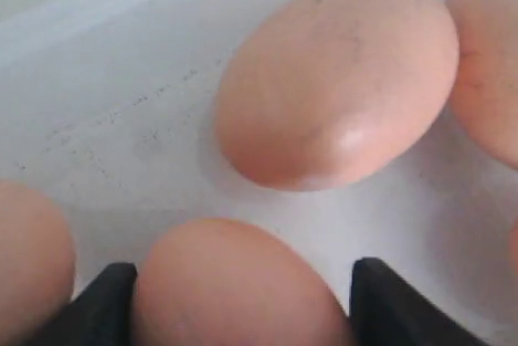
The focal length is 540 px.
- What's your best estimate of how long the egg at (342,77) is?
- 5.6 cm
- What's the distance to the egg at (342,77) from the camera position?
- 10.4 cm
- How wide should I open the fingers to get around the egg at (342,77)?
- 3.9 cm
